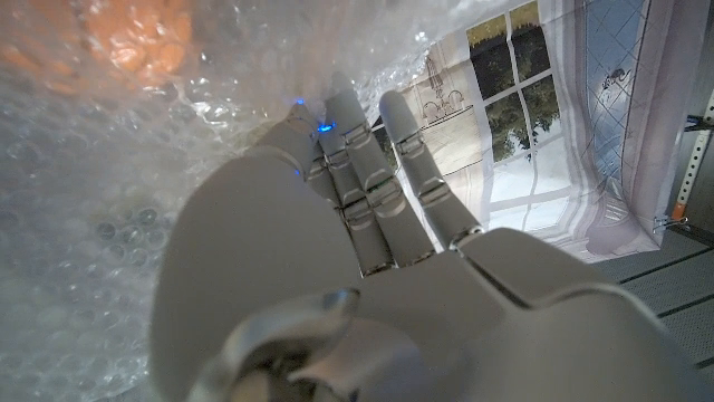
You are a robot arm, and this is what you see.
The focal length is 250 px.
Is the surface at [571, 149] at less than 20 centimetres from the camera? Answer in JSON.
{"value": false}
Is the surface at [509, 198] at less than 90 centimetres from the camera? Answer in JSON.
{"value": true}
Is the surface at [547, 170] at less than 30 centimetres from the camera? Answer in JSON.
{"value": false}
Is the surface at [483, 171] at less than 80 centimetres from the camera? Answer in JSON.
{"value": true}
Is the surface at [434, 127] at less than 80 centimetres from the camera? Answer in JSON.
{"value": true}
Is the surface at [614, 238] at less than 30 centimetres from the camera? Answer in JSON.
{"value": false}
